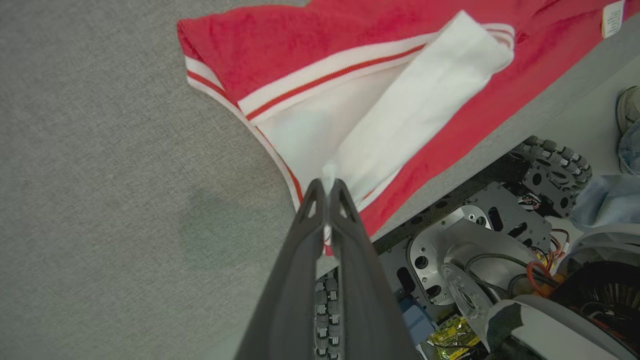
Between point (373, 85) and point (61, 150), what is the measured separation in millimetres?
216

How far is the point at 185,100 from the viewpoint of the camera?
16.0 centimetres

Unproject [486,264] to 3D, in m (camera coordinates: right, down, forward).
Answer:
(0.258, 0.146, 0.373)

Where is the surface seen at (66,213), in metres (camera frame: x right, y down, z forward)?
(-0.172, 0.029, 0.157)

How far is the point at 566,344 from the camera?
0.196m

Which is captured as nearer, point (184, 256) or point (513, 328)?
point (184, 256)

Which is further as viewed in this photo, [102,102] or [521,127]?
[521,127]

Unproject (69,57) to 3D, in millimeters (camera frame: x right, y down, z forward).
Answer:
(-157, -71, 143)

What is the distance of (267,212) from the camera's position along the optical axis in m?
0.187

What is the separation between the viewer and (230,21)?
15.5 cm

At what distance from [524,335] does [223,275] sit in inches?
11.27

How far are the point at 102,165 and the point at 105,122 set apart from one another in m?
0.029

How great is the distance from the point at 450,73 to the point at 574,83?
0.682 feet

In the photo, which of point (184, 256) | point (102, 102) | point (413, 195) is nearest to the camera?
point (102, 102)

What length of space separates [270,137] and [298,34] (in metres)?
0.071

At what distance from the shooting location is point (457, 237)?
0.451 m

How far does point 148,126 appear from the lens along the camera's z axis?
6.22 inches

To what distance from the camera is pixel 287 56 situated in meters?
0.165

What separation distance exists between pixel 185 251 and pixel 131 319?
0.070 metres

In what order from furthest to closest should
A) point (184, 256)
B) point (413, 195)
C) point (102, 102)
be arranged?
point (413, 195)
point (184, 256)
point (102, 102)

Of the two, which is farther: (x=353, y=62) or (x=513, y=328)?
(x=513, y=328)

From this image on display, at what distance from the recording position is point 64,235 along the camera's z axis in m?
0.159

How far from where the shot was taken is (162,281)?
0.180 metres
